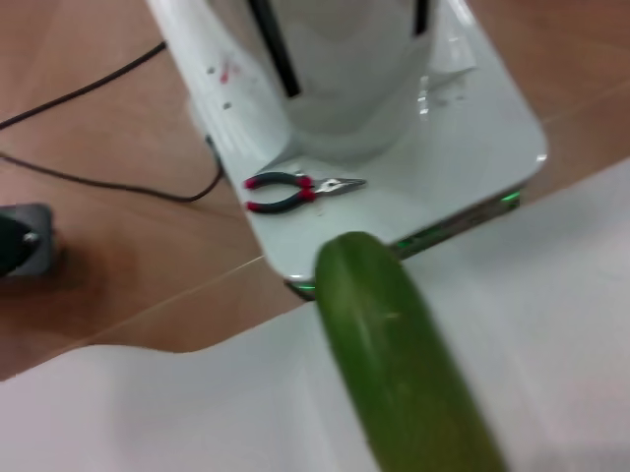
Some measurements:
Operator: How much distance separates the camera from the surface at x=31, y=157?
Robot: Approximately 104.6 centimeters.
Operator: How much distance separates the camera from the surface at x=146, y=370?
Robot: Approximately 24.8 centimeters.
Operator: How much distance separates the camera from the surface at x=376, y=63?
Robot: Approximately 58.4 centimeters.
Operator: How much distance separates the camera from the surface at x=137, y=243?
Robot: Approximately 100.2 centimeters.
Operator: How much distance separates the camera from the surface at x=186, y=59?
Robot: Approximately 79.3 centimeters.
